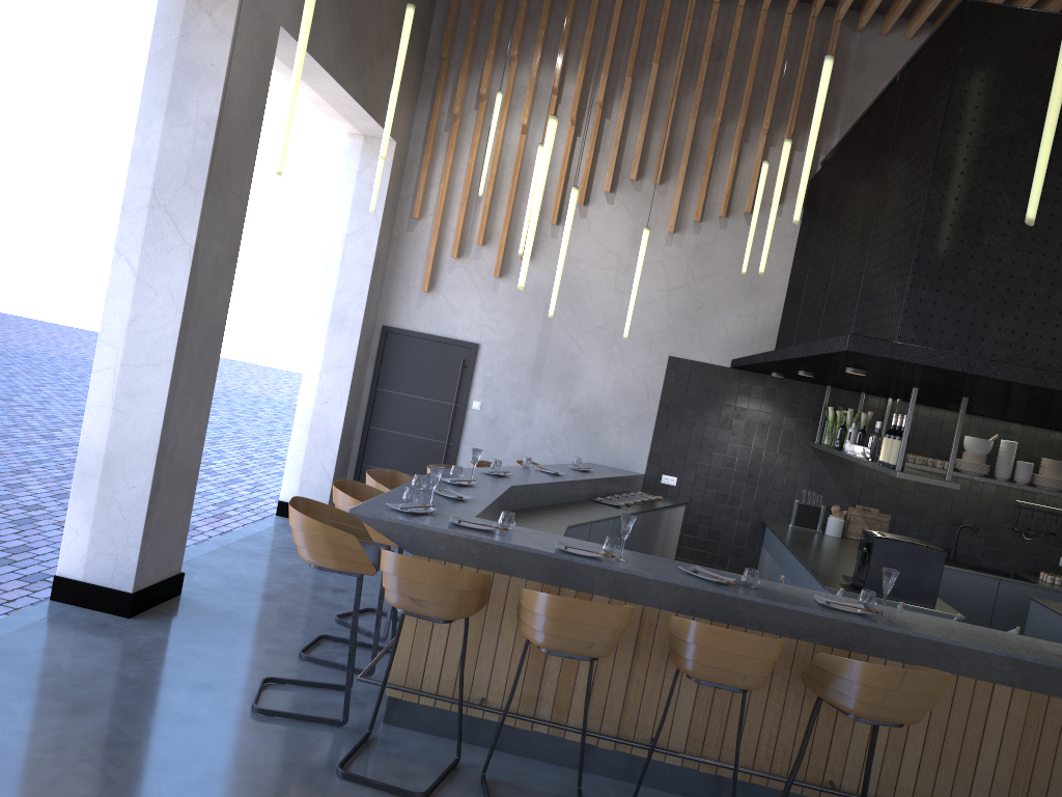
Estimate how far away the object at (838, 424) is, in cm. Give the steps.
Edges: (839, 408), (834, 445)
Physical span: about 35.3 cm
Span in pixels = sqrt((839 - 834)^2 + (445 - 408)^2) = 37 px
Focal length: about 920 px
Distance from the camera = focal length * physical span / span in pixels = 920 * 35.3 / 37 = 877.7 cm
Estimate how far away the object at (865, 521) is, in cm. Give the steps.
Edges: (845, 523), (890, 523)
Physical span: about 43.8 cm
Span in pixels = 890 - 845 = 45 px
Distance from the camera = focal length * physical span / span in pixels = 920 * 43.8 / 45 = 895.5 cm
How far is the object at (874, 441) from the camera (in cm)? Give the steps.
Edges: (877, 421), (873, 462)
Physical span: about 30.5 cm
Span in pixels = sqrt((877 - 873)^2 + (462 - 421)^2) = 41 px
Distance from the camera = focal length * physical span / span in pixels = 920 * 30.5 / 41 = 684.4 cm
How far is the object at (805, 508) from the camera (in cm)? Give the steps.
Edges: (812, 491), (804, 528)
Physical span: about 37.0 cm
Span in pixels = sqrt((812 - 804)^2 + (528 - 491)^2) = 38 px
Distance from the camera = focal length * physical span / span in pixels = 920 * 37.0 / 38 = 895.8 cm
